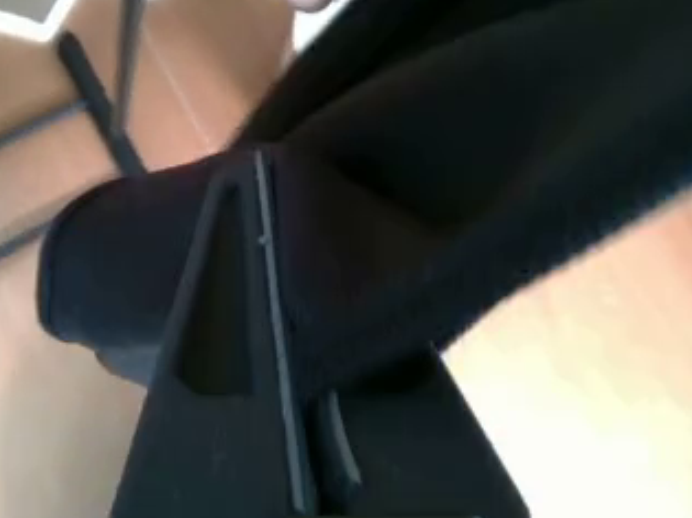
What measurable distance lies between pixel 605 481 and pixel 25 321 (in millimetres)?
1010

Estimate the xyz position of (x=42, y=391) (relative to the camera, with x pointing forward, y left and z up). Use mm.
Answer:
(1044, 458, -204)

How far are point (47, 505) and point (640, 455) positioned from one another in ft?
3.29

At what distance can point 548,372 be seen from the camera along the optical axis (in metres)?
1.33

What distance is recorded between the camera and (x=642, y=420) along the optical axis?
1.38 meters

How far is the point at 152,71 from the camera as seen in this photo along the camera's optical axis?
115.5 centimetres

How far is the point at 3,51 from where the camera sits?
1.08 meters

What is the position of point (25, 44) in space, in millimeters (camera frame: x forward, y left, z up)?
(1090, 524, 353)

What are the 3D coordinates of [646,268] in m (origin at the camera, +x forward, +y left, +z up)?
(1.427, -0.544, -0.014)

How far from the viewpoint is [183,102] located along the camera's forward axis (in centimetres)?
116.4

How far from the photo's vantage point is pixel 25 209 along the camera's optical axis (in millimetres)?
1062

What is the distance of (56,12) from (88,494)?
77.2 cm

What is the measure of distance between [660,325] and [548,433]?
0.30 metres

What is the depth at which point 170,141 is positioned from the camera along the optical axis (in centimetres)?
114.8

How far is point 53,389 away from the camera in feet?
3.44

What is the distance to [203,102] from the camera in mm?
1175
